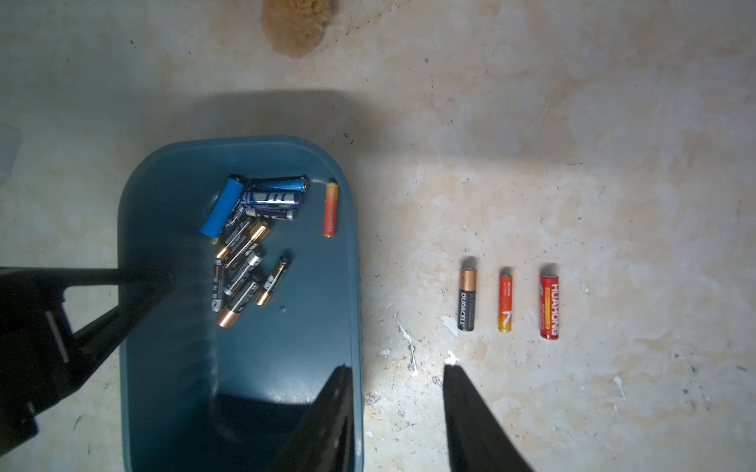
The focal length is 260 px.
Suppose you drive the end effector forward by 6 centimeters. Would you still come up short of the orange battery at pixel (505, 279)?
Yes
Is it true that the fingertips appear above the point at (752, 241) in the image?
No.
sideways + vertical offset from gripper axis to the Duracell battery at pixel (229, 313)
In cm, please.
The gripper should go 14.6 centimeters to the left and 8.1 centimeters down.
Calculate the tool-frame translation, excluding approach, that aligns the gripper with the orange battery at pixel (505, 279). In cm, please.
The in-plane displacement from the gripper axis to the orange battery at pixel (505, 279) amounts to 9.2 centimeters to the right and 4.0 centimeters down.
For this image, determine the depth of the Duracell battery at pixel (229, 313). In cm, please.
About 24.0 centimeters from the camera.
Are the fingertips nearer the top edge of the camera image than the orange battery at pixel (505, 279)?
No.
